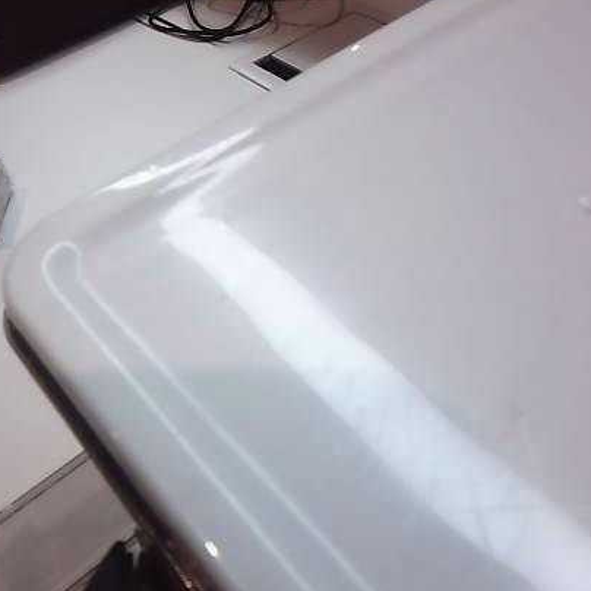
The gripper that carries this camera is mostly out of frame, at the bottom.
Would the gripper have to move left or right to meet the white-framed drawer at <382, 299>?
For the white-framed drawer at <382, 299>, it's right.

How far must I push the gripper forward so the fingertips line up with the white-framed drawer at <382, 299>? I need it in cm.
2.8 cm in the pointing direction.

